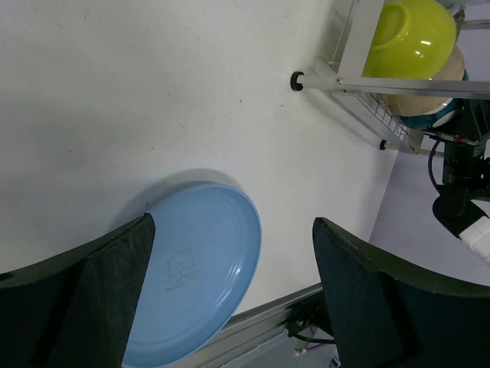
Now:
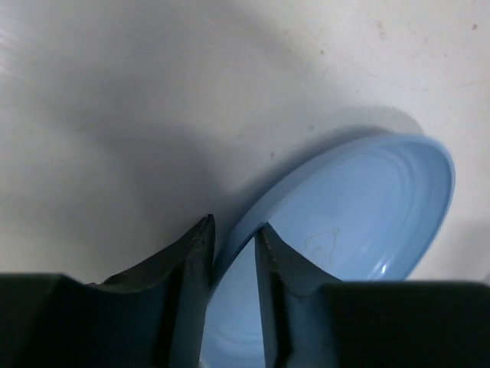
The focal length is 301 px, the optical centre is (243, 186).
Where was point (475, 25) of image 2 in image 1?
[241, 101]
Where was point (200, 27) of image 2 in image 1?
[84, 164]
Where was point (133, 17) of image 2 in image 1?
[52, 172]
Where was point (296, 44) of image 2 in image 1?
[137, 151]
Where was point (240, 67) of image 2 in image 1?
[111, 172]
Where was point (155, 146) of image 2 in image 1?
[80, 221]
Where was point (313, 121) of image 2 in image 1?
[164, 180]
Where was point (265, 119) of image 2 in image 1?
[135, 189]
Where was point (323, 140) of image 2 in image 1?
[176, 186]
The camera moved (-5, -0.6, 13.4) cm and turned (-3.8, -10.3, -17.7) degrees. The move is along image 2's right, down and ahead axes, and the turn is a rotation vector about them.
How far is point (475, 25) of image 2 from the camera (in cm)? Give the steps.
Same point in image 1: (241, 101)
Lens distortion: small
Without the rotation = (241, 101) rotated by (3.8, 10.3, 17.7) degrees = (326, 89)
Disparity in x = 326 - 475 = -149 px
Pixels from centre = 326 - 243 = 83 px
Depth = (focal length × move right - pixels from centre × move ahead) / disparity = (301 × (-5) - 83 × 13.4) / (-149) = (-1505 - 1112.2) / (-149) = -2617.2 / (-149) = 17.6 cm
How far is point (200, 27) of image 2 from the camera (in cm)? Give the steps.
Same point in image 1: (84, 164)
Lens distortion: small
Without the rotation = (84, 164) rotated by (3.8, 10.3, 17.7) degrees = (162, 110)
Disparity in y = 110 - 27 = 83 px
Pixels from centre = 110 - 186 = -76 px
Depth = (focal length × move down - pixels from centre × move ahead) / disparity = (301 × (-0.6) - (-76) × 13.4) / 83 = (-180.6 - (-1018.4)) / 83 = 837.8 / 83 = 10.1 cm
